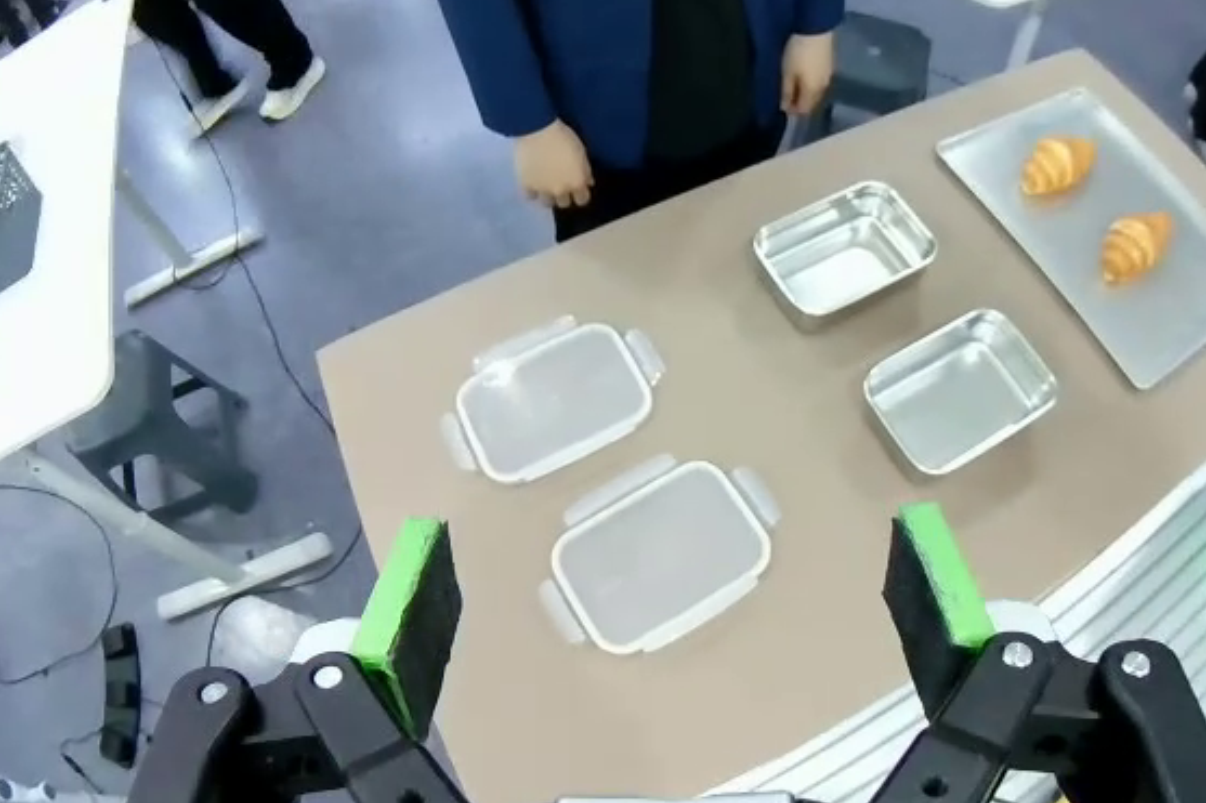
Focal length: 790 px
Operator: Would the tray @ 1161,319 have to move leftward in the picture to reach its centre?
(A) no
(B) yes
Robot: (B)
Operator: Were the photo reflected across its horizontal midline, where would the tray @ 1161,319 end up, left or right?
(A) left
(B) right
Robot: (B)
